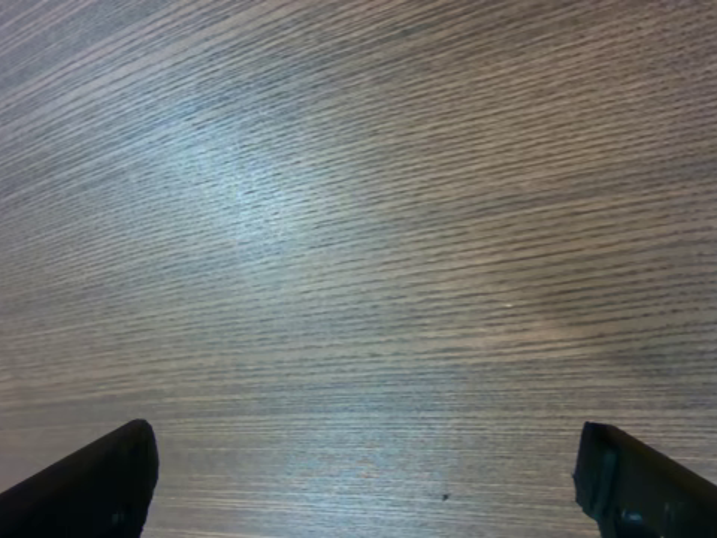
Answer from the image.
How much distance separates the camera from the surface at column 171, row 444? 243 millimetres
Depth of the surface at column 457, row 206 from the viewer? 162 millimetres
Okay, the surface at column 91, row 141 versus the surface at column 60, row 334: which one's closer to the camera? the surface at column 91, row 141
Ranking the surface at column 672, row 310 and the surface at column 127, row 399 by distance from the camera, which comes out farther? the surface at column 127, row 399
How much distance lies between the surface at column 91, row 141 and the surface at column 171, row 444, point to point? 148 millimetres
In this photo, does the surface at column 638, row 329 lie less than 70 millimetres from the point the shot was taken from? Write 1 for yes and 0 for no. 0
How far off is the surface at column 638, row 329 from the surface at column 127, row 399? 231 millimetres
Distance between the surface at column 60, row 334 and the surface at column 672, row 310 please 273 millimetres
